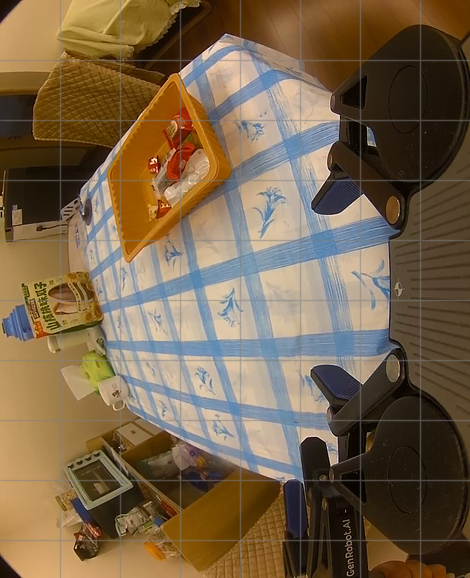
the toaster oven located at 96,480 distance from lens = 994 millimeters.
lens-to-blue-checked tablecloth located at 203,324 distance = 450 millimeters.
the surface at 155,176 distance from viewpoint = 427 millimeters.
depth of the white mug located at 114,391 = 724 millimeters.
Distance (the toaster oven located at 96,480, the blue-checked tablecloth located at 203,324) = 1315 millimeters.
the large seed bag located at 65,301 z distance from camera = 700 millimeters.
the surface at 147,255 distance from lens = 523 millimeters.
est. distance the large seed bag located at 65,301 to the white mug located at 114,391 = 319 millimeters.
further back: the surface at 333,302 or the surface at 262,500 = The surface at 262,500.
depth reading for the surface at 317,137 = 266 millimeters.
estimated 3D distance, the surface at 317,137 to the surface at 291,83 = 90 millimeters.
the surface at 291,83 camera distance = 267 millimeters.
